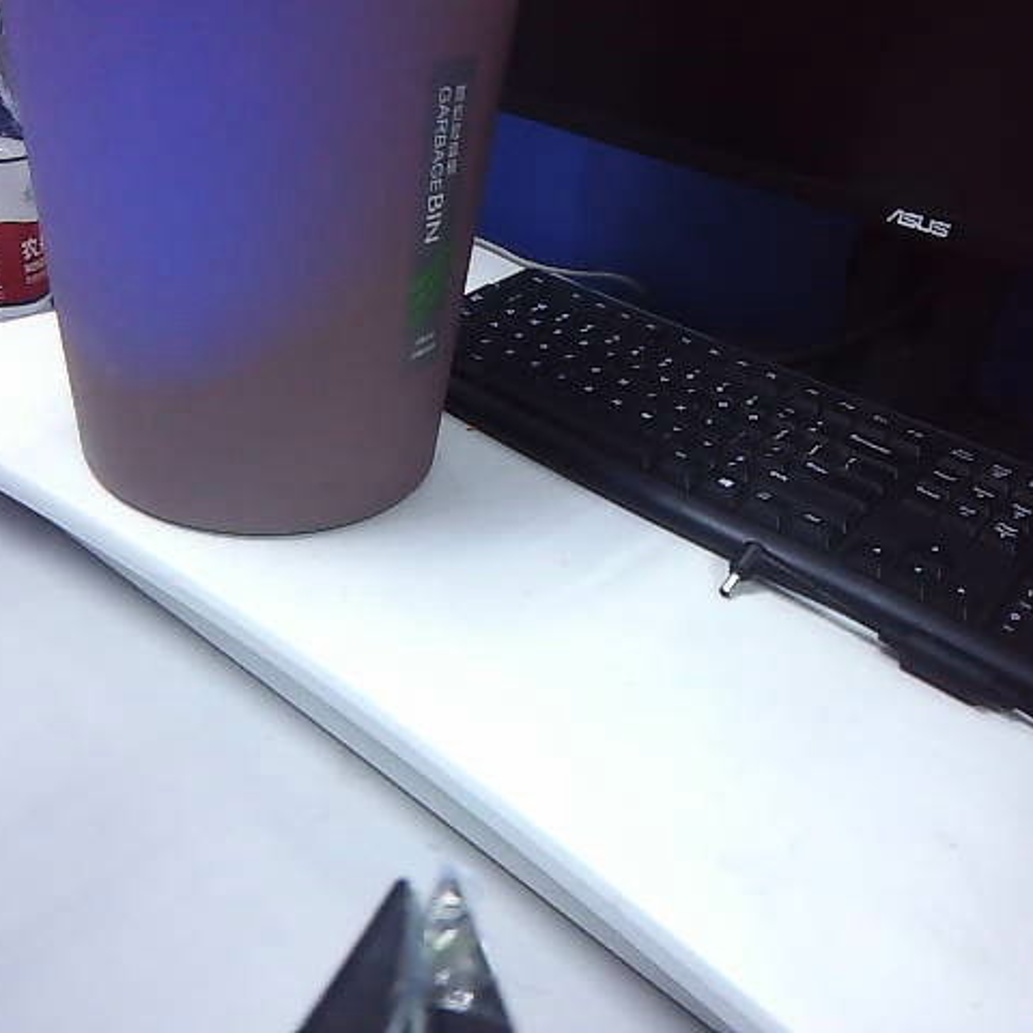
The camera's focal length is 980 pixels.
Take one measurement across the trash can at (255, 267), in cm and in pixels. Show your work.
True size: about 16.2 cm
Edges: (50, 267), (468, 267)
Apparent size = 468 - 50 = 418 px
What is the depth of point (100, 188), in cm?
34.0
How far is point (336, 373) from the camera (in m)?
0.39
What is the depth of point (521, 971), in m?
0.33
